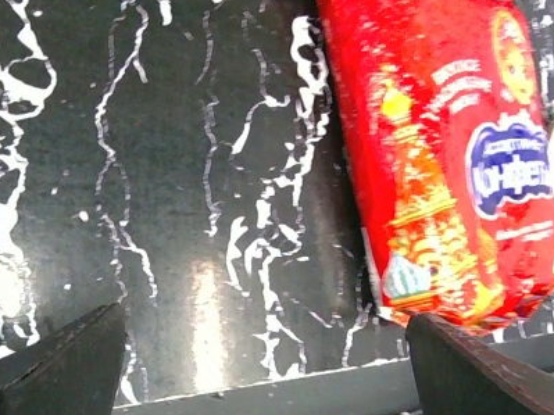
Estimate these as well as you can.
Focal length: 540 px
Query: How far forward, along the gripper's axis, is the glossy red candy bag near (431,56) from the tips of the jaws in meters? Number only.
Result: 0.20
Query: How far must I translate sideways so my jaws align with the glossy red candy bag in meters?
Result: right: 0.09
